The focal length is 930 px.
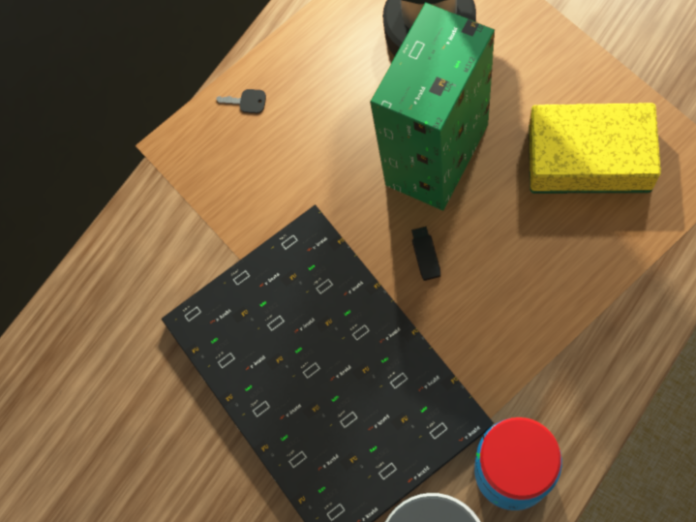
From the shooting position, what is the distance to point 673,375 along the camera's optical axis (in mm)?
1631

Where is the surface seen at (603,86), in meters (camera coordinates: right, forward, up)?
(0.238, 0.862, 0.162)

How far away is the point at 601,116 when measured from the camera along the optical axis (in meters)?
0.810

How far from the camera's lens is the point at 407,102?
0.697 m

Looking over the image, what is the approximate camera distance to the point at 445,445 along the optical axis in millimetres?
757

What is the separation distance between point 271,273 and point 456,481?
0.780 feet

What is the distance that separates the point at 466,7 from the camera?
0.865m

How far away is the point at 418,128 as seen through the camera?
70.2 centimetres

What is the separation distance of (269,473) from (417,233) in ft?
0.800

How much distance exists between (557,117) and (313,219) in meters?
0.233

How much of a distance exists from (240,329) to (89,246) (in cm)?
17.6

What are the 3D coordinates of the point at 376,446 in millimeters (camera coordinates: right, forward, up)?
(23, 763, -152)

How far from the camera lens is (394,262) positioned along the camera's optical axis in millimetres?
830

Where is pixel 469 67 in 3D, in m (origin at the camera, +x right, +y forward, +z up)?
(0.092, 0.701, 0.146)

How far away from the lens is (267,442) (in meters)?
0.774

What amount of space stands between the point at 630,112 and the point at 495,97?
128 mm

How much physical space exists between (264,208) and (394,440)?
0.247 meters

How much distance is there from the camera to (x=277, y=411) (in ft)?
2.564
